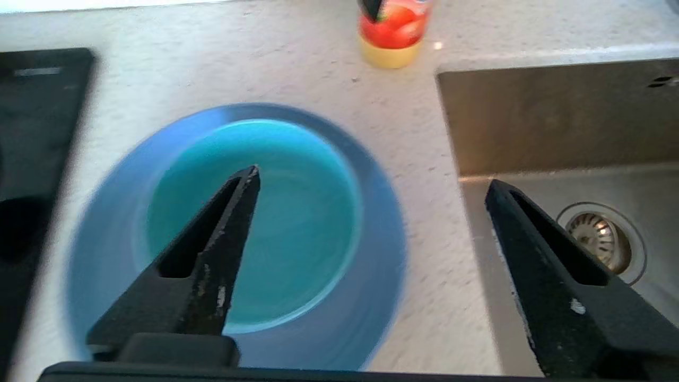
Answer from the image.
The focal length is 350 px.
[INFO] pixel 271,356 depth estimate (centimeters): 18
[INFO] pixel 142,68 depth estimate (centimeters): 29
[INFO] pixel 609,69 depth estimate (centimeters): 31
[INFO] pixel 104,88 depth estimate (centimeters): 28
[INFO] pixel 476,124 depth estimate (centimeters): 36
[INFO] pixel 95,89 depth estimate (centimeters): 27
